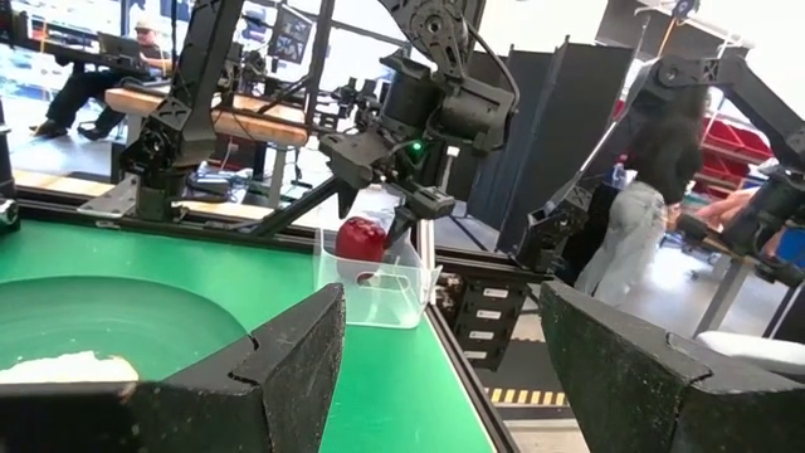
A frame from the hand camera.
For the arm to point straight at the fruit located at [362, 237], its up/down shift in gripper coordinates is 12.7 cm down.
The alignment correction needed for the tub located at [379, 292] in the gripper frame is 4.1 cm left and 16.0 cm down.
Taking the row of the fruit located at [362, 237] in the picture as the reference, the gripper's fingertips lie below it.
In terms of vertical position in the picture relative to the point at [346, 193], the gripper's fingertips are further down.
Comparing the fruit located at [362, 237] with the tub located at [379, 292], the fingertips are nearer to the tub.
